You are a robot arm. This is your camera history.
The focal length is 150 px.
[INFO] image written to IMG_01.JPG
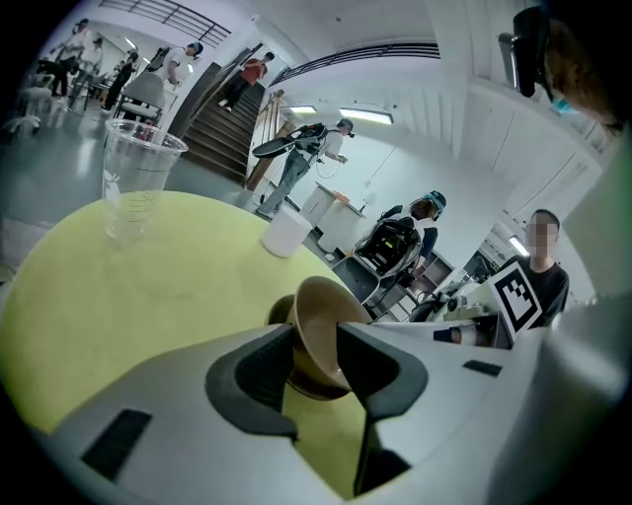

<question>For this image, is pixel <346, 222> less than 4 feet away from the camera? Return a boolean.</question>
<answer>false</answer>
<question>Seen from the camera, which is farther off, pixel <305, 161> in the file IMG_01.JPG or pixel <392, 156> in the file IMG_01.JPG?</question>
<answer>pixel <392, 156> in the file IMG_01.JPG</answer>
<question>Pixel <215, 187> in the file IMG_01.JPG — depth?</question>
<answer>4.8 feet</answer>
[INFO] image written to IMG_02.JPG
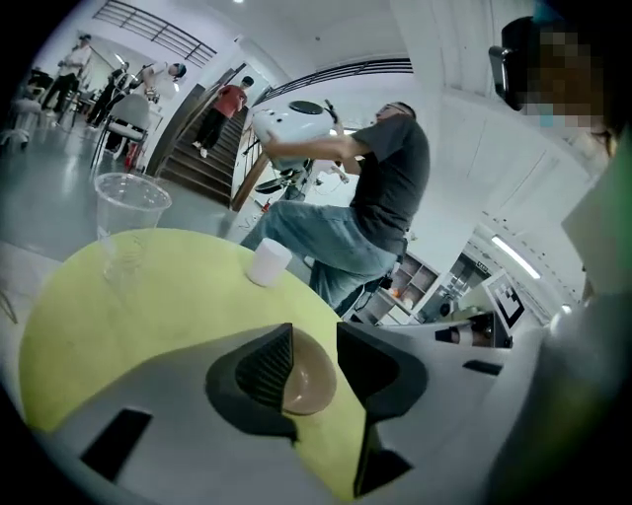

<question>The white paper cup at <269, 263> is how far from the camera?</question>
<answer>1.0 feet</answer>
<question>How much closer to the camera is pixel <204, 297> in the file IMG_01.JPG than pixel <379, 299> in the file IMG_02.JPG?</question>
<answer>5.4 feet</answer>
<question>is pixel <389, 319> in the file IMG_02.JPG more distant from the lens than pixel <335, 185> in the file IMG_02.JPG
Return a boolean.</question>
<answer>false</answer>
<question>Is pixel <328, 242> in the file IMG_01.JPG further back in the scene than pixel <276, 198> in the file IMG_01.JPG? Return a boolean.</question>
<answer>true</answer>
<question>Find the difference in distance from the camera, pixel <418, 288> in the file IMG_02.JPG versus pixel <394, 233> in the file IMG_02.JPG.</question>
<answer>3.8 feet</answer>
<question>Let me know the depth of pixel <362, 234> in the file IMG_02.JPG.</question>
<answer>1.7 feet</answer>
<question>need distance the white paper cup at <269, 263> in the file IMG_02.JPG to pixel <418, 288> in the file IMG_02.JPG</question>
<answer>6.5 feet</answer>
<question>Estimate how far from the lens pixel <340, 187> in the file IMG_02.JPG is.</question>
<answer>8.7 feet</answer>
